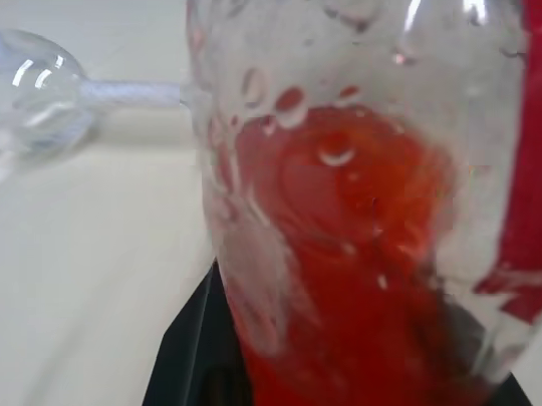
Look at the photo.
Which is at less depth: the spot at (41, 383) or the spot at (193, 339)?
1: the spot at (193, 339) 2: the spot at (41, 383)
Answer: 1
Which is at less depth: the spot at (112, 283) or the spot at (72, 129)?
1: the spot at (72, 129) 2: the spot at (112, 283)
Answer: 2
Which is at less depth: the spot at (67, 326) or the spot at (80, 150)?
1: the spot at (80, 150) 2: the spot at (67, 326)
Answer: 2
Find the distance between the spot at (23, 158) and the camera.
1: 0.126 m 2: 0.218 m 3: 0.072 m
Answer: 2
